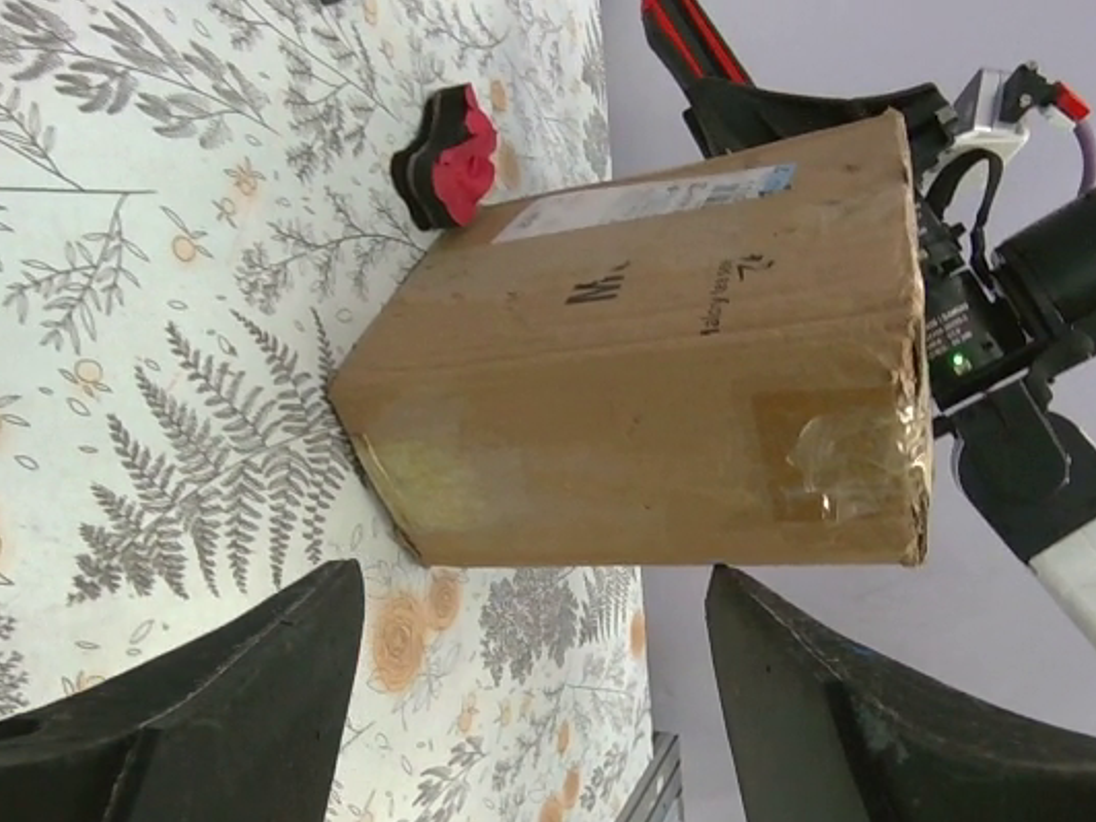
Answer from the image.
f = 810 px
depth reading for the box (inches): 10.5
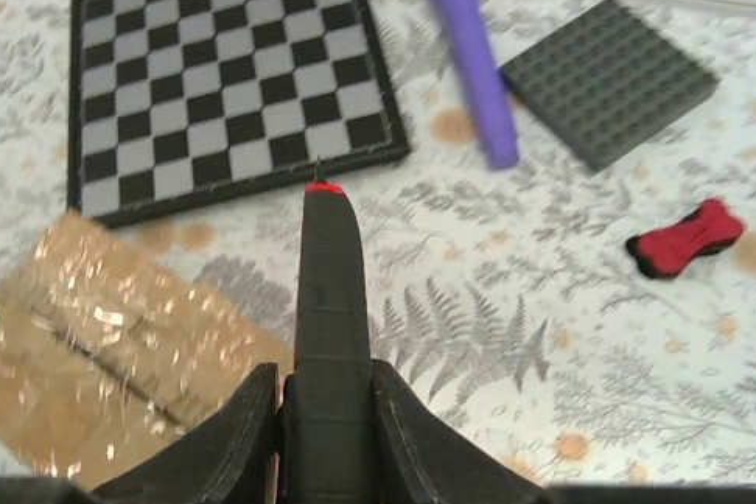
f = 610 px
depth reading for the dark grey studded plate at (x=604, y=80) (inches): 20.3
